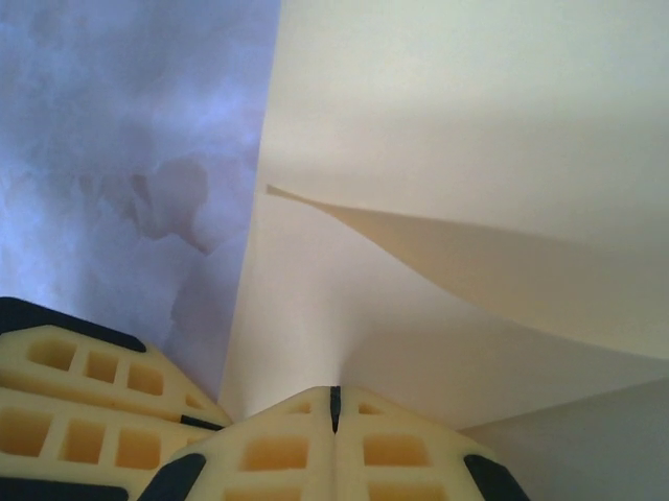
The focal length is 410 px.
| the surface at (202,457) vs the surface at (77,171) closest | the surface at (202,457) |
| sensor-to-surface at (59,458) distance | 8.0 cm |
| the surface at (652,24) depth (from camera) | 6.3 cm |
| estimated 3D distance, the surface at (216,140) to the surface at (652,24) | 9.8 cm |
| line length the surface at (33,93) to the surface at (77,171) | 5.3 cm |
